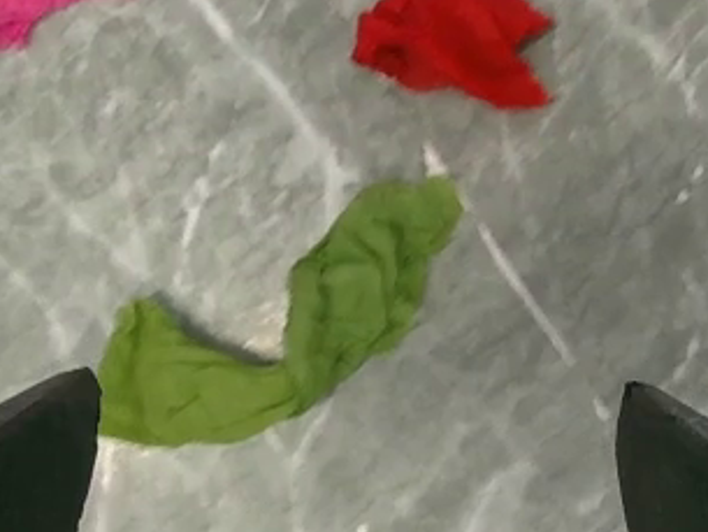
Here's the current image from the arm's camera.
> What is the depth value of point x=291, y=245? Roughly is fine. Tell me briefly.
I'd estimate 14 inches.
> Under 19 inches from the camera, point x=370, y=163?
yes
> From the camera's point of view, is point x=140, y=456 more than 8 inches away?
yes
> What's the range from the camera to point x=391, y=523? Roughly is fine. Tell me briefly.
It's 13 inches away.
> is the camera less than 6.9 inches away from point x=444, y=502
no
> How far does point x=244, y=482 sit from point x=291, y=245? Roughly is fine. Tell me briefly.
About 4 inches, straight-line.
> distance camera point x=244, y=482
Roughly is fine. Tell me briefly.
Roughly 14 inches.
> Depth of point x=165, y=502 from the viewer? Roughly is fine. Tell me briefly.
Approximately 14 inches.
